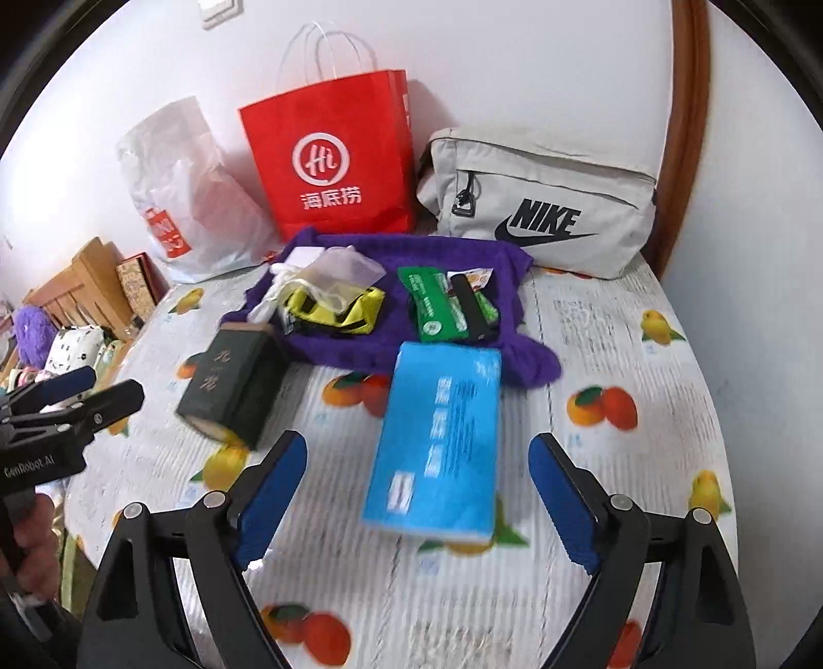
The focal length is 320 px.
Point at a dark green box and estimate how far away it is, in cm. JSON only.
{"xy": [232, 391], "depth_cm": 25.1}
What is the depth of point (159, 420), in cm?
30.3
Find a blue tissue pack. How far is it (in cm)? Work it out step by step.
Pixel: (437, 438)
Edge pixels: (380, 434), (498, 449)
Size in pixels = √((498 - 380)² + (449 - 434)²) = 119 px
Actual size ≈ 8.5 cm
Depth = focal length × actual size / size in pixels = 320 × 8.5 / 119 = 22.9 cm
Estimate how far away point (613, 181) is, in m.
0.329
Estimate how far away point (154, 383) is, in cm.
34.1
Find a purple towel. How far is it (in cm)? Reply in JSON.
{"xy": [343, 350], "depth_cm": 31.0}
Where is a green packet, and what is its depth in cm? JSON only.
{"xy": [437, 306], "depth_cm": 33.2}
